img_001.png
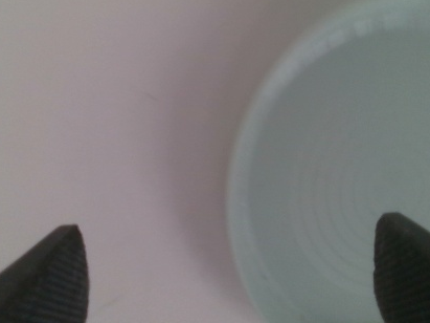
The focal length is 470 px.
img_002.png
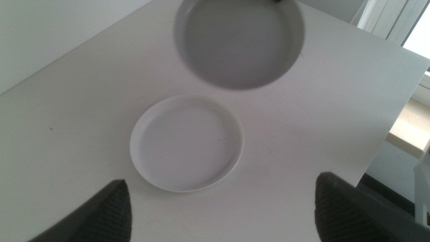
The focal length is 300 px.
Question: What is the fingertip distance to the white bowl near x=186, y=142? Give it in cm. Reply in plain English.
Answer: 40.7 cm, roughly.

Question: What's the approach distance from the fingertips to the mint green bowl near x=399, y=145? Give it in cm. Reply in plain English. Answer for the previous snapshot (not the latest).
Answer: Something like 11.7 cm.

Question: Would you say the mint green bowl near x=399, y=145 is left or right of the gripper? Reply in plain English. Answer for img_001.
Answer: Right, I think.

